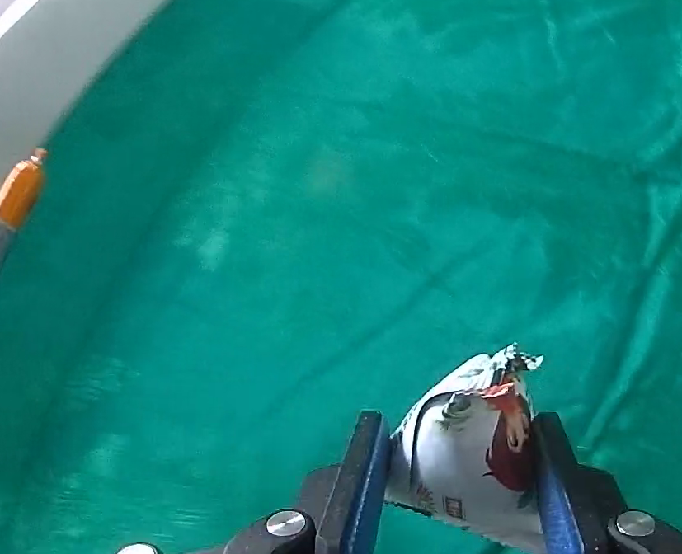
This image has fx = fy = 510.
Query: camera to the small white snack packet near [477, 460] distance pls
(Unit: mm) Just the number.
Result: 92
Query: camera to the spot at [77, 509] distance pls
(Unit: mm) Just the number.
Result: 183
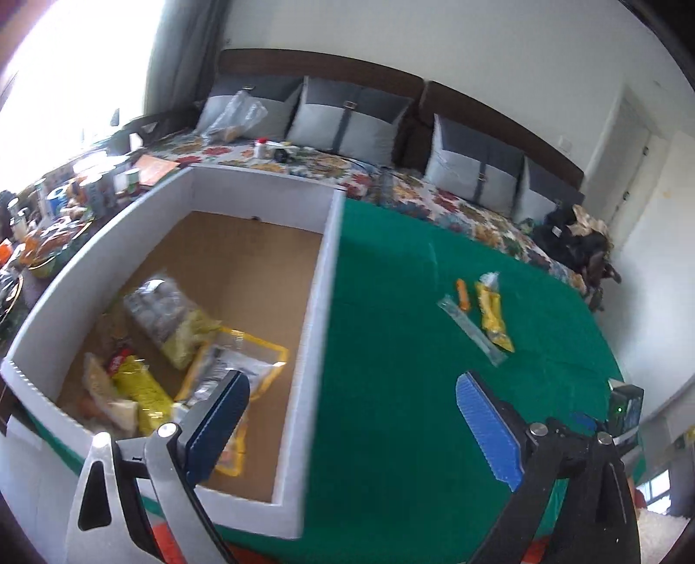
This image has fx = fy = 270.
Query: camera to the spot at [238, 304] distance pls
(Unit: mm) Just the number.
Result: 346
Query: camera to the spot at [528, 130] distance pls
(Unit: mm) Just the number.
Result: 1126
